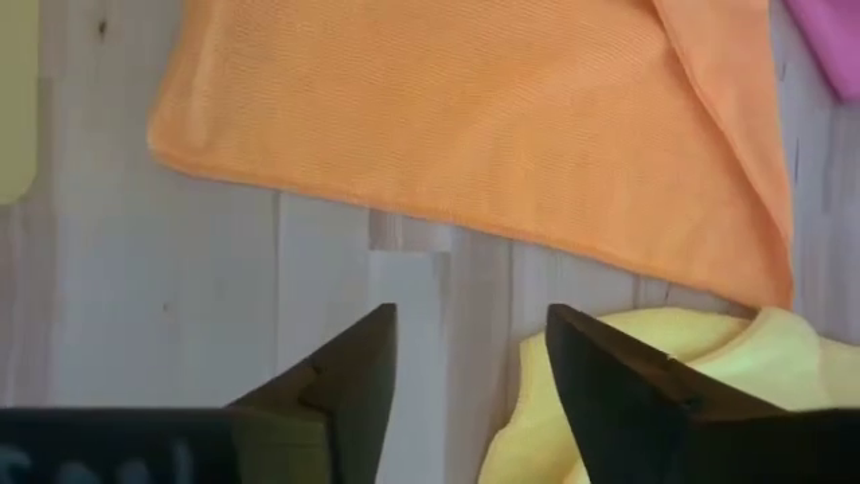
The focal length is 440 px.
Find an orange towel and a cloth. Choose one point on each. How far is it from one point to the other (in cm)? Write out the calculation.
Orange towel: at (559, 123), depth: about 24.3 cm
Cloth: at (766, 355), depth: about 26.0 cm
Gap in the image plane: about 18.8 cm
Depth gap = 26.0 - 24.3 = 1.7 cm
Straight-line distance = sqrt(gap in the image plane^2 + depth gap^2) = sqrt(18.8^2 + 1.7^2) = 18.9 cm
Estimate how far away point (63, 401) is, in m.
0.194
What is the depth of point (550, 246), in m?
0.244
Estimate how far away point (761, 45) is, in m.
0.272
